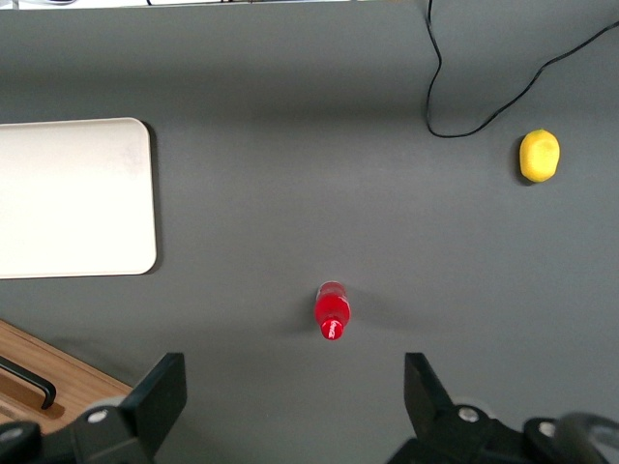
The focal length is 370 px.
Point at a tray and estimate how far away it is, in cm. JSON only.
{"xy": [72, 199], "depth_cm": 64.6}
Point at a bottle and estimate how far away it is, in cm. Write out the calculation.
Pixel: (332, 311)
Opposite edges: (313, 310), (350, 310)
Span in the image = 350 − 313 = 37 px
Real span ≈ 5.1 cm
Depth = focal length × real span / span in the image = 370 × 5.1 / 37 = 51.0 cm
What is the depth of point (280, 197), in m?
0.633
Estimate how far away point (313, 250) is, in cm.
63.7
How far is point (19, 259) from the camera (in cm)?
65.4
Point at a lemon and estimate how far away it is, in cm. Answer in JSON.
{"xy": [540, 156], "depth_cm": 57.7}
